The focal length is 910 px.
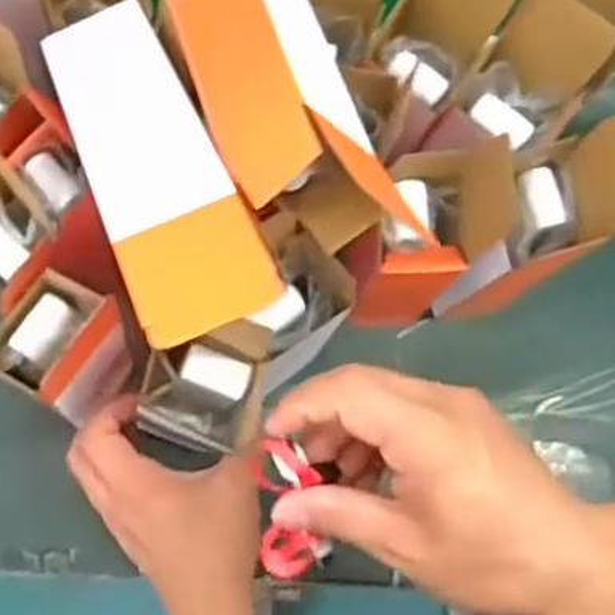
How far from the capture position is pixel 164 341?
1.281 feet

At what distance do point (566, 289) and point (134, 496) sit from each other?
1.268 ft

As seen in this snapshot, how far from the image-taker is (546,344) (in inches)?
29.37

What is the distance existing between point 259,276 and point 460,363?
0.363m

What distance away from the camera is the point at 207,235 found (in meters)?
0.413

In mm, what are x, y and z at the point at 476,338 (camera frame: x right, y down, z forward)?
(127, 20, 737)

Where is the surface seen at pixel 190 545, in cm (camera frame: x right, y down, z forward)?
(-6.9, 13.4, 53.9)

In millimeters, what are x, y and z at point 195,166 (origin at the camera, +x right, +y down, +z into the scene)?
(-56, -70, 443)

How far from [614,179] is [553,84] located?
78 mm

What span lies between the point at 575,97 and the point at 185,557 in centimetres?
36.8

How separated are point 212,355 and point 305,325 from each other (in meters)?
0.061

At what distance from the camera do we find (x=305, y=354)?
0.698 m

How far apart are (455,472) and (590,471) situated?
0.368 metres

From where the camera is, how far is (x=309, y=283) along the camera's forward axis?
1.863 feet

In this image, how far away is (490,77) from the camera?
0.576 meters

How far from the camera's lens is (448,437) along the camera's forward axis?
38.3 centimetres

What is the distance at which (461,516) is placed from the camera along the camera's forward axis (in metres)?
0.384

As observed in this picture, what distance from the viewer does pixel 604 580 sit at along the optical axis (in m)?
0.391
